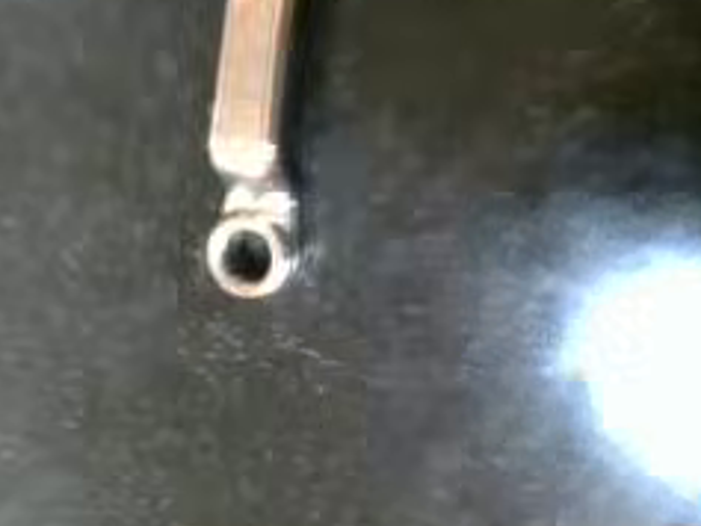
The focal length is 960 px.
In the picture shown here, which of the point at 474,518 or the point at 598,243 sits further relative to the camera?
the point at 474,518

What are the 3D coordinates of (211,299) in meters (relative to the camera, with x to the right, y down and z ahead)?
(-0.031, 0.009, 0.220)

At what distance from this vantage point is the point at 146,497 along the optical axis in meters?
0.240

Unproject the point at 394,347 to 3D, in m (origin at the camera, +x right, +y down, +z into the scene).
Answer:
(0.010, 0.018, 0.206)

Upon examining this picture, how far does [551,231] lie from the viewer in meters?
0.188

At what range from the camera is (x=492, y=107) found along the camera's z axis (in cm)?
18.7

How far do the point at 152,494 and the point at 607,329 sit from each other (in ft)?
0.398

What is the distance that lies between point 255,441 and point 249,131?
74 mm

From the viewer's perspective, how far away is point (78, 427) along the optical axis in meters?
0.243

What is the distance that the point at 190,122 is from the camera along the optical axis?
21.2 cm

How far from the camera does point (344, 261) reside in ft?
0.675

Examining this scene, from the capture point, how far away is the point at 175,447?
0.766 feet

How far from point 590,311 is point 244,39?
8.6 centimetres

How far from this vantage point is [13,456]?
253 millimetres

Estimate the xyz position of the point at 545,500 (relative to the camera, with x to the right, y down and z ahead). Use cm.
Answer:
(4.2, 5.1, 20.0)

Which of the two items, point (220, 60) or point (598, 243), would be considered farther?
point (220, 60)

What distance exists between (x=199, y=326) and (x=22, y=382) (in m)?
0.055

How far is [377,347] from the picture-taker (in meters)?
0.207

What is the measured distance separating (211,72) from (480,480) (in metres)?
0.104

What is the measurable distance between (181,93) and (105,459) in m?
0.094
